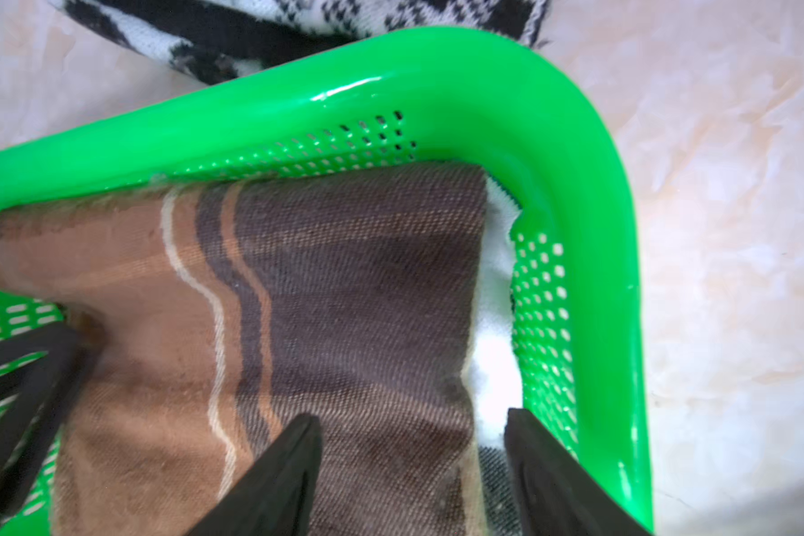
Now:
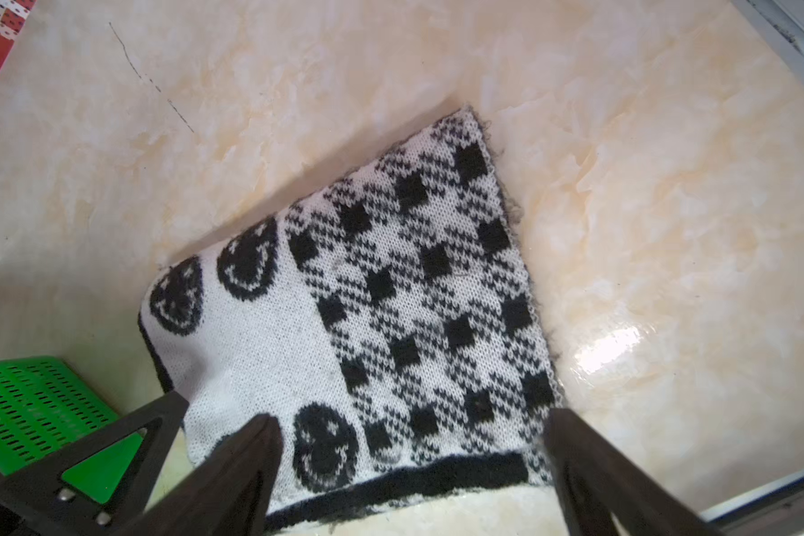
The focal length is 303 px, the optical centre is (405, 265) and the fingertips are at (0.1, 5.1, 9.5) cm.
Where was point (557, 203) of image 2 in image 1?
[729, 137]
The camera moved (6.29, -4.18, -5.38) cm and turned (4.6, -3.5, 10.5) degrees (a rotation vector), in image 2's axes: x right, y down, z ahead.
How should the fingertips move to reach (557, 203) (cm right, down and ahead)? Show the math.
Match in image 1: (729, 137)
Lens distortion: small
With the camera's turn undone = (729, 137) rotated by (-4.6, 3.5, -10.5) degrees = (729, 98)
Disparity in x = 729 − 557 = 172 px
Pixels from centre = 729 − 405 = 324 px
Depth = (focal length × move right − pixels from centre × move ahead) / disparity = (303 × 6.29 − 324 × (-5.38)) / 172 = (1905.87 − (-1743.12)) / 172 = 3648.99 / 172 = 21.2 cm
Right of the camera ≈ 10.6 cm
Down from the camera ≈ -4.1 cm
Offset = (right, down, depth) − fingertips = (10.6, -4.1, 21.2) − (0.1, 5.1, 9.5) = (10.5, -9.2, 11.7) cm
Between the fingers? no
